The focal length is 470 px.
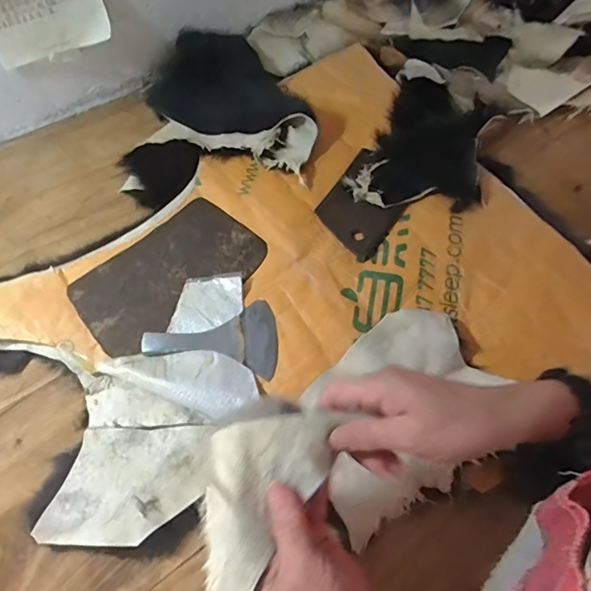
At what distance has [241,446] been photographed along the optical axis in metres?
0.33

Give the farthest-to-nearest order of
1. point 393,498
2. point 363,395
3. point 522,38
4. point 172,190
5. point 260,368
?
point 522,38 > point 172,190 > point 260,368 > point 393,498 > point 363,395

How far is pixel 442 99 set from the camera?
0.70m

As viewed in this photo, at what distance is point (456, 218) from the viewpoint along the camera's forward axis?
23.37 inches

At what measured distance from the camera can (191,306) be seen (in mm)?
522

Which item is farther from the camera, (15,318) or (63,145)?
(63,145)

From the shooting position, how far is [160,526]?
41.6 centimetres

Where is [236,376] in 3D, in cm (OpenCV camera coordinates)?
(-5.9, 8.1, 47.6)

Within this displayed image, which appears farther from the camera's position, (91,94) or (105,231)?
(91,94)

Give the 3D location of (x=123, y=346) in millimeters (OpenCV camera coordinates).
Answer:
(-181, 54, 496)

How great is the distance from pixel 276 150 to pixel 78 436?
1.351 ft

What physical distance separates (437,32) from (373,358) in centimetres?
55.6

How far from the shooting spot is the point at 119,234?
22.41 inches

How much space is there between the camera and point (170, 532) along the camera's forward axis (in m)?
0.42

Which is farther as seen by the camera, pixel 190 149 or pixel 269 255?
pixel 190 149

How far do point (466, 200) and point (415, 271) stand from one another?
0.421 ft

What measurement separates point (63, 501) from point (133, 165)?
0.40 metres

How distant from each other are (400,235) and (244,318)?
22.2 centimetres

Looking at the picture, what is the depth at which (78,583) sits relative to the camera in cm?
41.3

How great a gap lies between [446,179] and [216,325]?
34.8 centimetres

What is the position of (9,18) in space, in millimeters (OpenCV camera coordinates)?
(-318, -308, 524)

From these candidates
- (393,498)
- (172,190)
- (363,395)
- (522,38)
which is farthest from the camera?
(522,38)

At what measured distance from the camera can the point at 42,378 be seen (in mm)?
491
